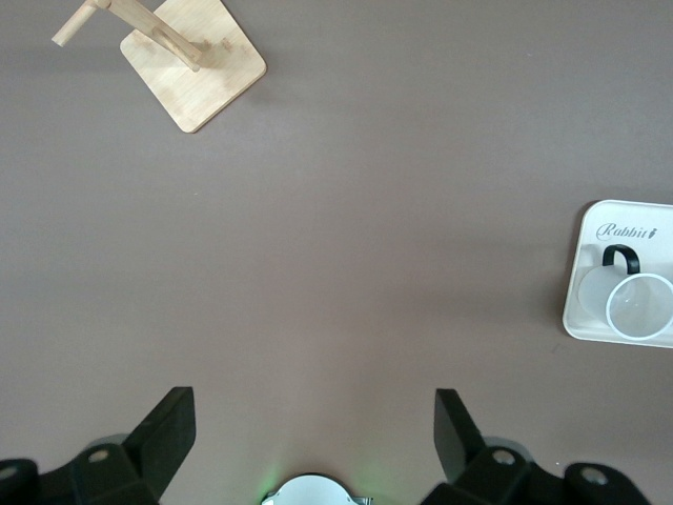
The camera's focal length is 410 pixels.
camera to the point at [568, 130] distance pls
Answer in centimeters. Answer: About 59.6 centimeters from the camera.
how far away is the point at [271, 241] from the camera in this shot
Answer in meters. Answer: About 0.648 meters.
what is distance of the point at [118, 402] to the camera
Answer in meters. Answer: Roughly 0.715 meters.
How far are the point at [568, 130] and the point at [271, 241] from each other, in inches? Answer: ~18.7 inches
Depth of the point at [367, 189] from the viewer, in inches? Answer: I'd estimate 24.7 inches.
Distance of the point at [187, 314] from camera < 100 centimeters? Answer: Yes
